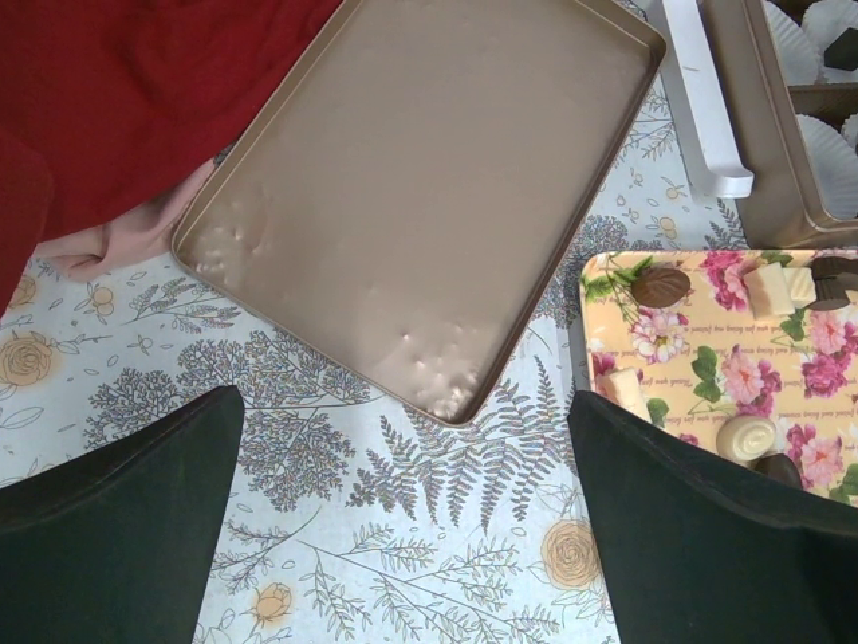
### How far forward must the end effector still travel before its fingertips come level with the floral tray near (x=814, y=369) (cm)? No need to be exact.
Approximately 15 centimetres.

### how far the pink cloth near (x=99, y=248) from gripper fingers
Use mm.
About 251 millimetres.

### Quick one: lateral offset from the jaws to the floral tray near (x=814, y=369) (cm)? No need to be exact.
About 27 centimetres right, I think.

